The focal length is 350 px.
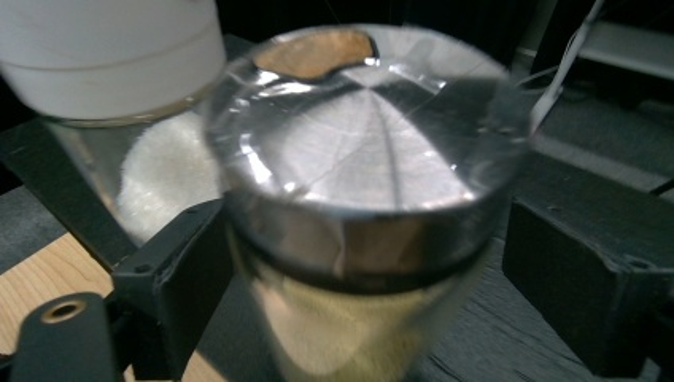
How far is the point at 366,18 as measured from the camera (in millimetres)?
1605

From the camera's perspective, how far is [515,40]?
184.7 centimetres

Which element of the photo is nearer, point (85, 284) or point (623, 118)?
point (85, 284)

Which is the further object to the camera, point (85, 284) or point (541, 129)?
point (541, 129)

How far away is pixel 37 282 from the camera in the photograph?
0.379 meters

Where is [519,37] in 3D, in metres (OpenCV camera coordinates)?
(0.981, -0.824, 1.843)

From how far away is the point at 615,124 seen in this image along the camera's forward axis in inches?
62.69

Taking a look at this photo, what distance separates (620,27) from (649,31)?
11.8 cm

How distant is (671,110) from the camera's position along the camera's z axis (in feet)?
5.512

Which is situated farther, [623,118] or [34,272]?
[623,118]

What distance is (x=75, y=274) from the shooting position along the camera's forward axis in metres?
0.386

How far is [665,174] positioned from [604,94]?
563mm

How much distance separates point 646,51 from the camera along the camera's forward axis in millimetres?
1458

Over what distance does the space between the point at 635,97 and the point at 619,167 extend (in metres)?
0.526

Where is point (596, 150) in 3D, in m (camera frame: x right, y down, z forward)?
(1.116, -0.173, 1.469)

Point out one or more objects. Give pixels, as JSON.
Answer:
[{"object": "silver-lidded jar", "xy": [361, 183]}]

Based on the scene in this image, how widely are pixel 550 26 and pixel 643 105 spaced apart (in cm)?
60.7

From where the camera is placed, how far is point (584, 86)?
1781mm
